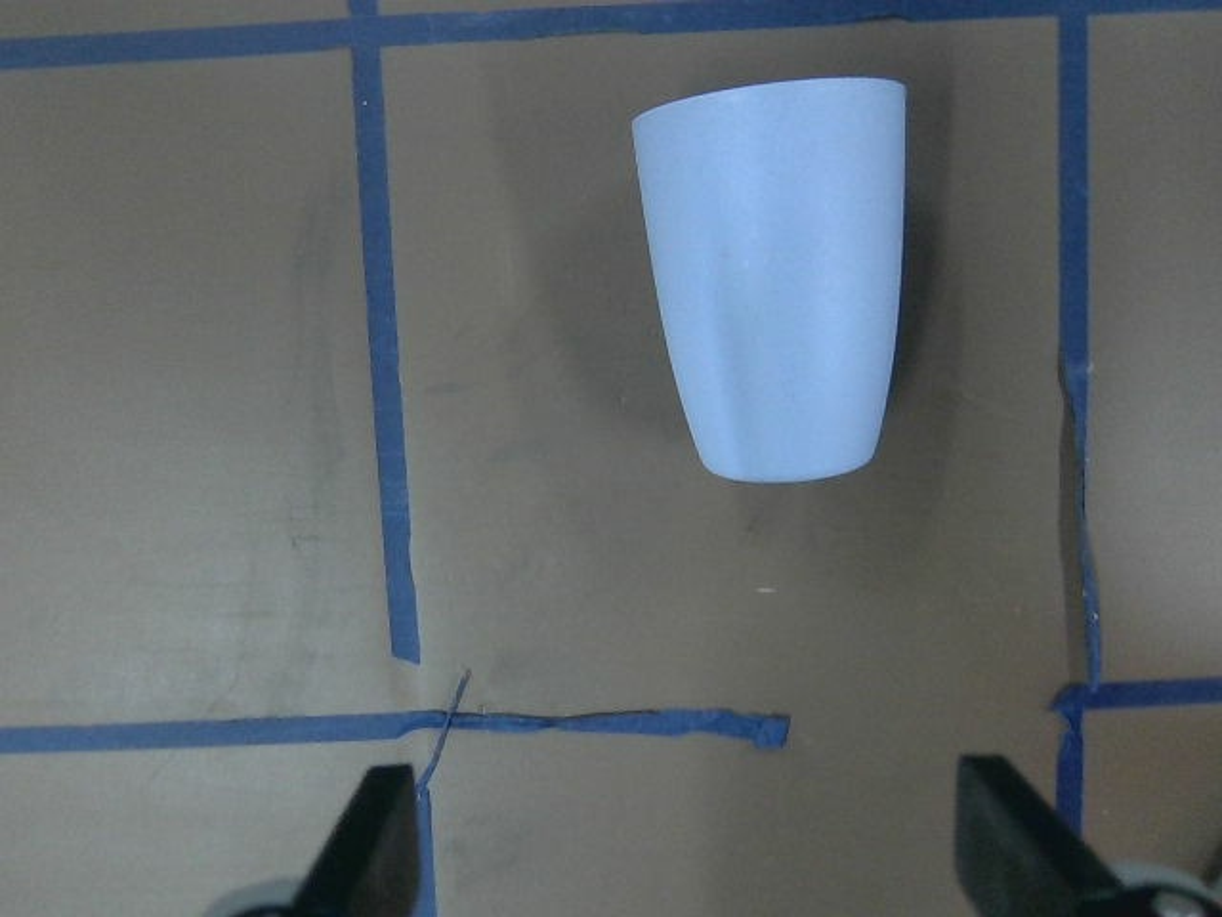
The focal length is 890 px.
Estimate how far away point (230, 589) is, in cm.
31.5
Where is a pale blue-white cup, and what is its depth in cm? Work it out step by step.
Pixel: (774, 180)
Endpoints: (768, 85), (768, 480)
Size in pixels = 480 - 85 = 395 px
Physical size: about 10.5 cm
Depth = focal length * physical size / size in pixels = 890 * 10.5 / 395 = 23.7 cm
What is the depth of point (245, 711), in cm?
32.0
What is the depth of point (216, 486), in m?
0.311
